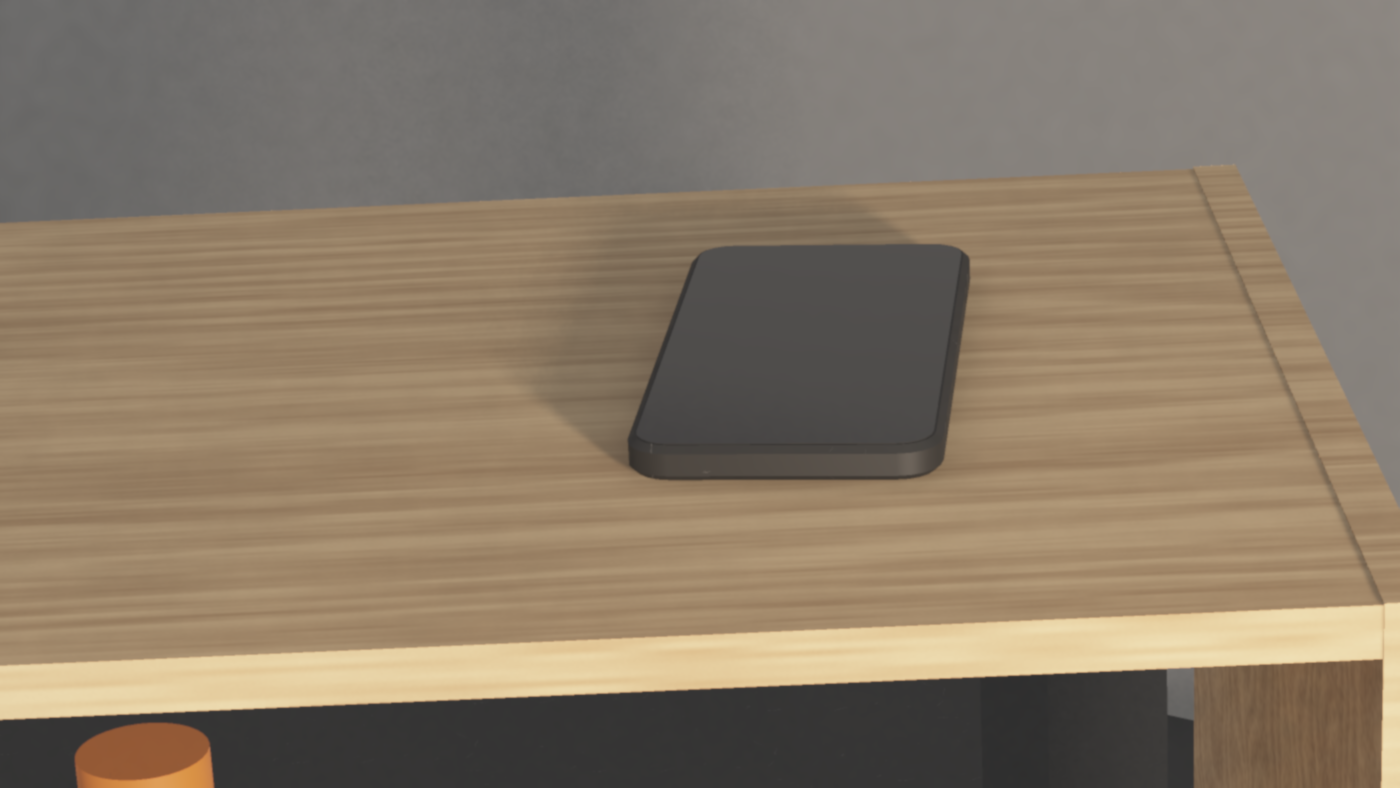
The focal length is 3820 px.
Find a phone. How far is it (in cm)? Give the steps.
Position in the image: (806, 365)
Opposite edges: (655, 362), (957, 362)
Apparent size = 957 - 655 = 302 px
Physical size ~ 6.8 cm
Depth = focal length * physical size / apparent size = 3820 * 6.8 / 302 = 86.0 cm
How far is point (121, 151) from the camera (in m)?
4.359
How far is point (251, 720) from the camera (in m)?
3.890
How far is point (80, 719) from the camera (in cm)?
391.2
